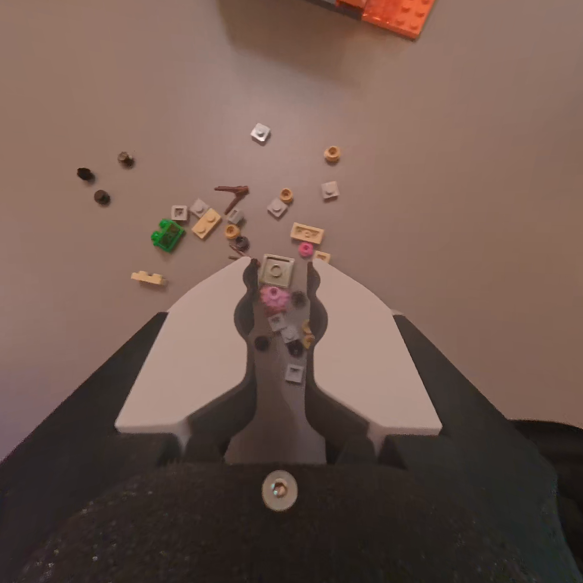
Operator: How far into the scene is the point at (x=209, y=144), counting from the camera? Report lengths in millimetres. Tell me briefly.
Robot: The range from the camera to the point at (x=209, y=144) is 166 millimetres.
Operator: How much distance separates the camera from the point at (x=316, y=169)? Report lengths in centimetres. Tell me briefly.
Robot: Relative to the camera, the point at (x=316, y=169) sits at a depth of 16.3 centimetres.
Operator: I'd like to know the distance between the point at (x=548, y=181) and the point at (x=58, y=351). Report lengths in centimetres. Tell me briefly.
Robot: The straight-line distance between the point at (x=548, y=181) and the point at (x=58, y=351) is 27.7 centimetres.
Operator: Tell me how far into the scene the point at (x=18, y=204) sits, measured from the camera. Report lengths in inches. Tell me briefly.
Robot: The distance from the camera to the point at (x=18, y=204) is 6.7 inches.
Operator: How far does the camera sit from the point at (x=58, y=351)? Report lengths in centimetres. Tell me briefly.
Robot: The range from the camera to the point at (x=58, y=351) is 16.5 centimetres.
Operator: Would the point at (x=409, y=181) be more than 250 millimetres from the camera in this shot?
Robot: Nope
